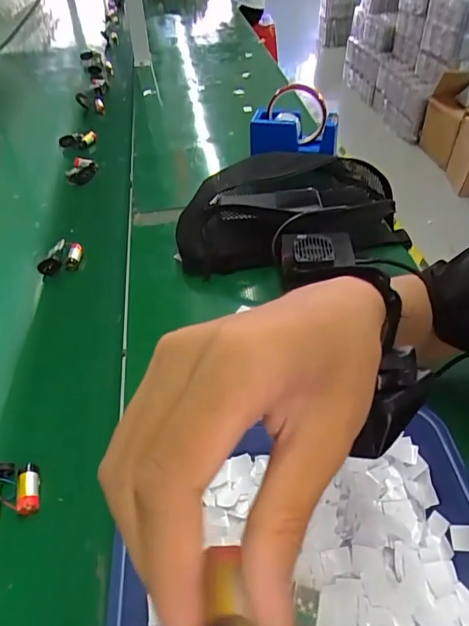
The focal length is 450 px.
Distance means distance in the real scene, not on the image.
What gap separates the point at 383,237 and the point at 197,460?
0.500 meters

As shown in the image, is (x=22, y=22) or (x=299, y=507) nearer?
(x=299, y=507)

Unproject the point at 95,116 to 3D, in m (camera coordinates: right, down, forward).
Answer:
(-0.282, -0.399, 0.906)

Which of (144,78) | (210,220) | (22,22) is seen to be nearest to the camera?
(210,220)

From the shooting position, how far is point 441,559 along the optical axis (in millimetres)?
300

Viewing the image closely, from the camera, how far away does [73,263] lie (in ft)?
1.862

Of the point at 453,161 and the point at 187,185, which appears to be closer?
the point at 187,185

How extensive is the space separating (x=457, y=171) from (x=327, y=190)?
5.714 ft

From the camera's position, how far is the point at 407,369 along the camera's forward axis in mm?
203

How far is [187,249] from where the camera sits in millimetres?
525

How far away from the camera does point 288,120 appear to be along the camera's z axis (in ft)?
2.268

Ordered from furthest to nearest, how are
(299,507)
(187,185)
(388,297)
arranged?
1. (187,185)
2. (388,297)
3. (299,507)

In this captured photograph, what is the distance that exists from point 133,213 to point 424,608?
55.6 cm

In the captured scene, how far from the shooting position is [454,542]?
0.304m

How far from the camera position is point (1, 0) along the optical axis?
141.7 cm

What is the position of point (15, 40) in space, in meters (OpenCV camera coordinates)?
(-0.755, -0.940, 1.541)

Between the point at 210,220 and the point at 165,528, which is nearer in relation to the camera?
the point at 165,528

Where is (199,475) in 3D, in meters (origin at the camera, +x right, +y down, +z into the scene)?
(-0.009, 0.041, 0.114)

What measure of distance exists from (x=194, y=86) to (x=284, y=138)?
0.440 metres

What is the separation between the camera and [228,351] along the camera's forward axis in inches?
5.01

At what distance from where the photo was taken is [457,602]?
0.280 m

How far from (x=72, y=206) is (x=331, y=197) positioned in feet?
1.282
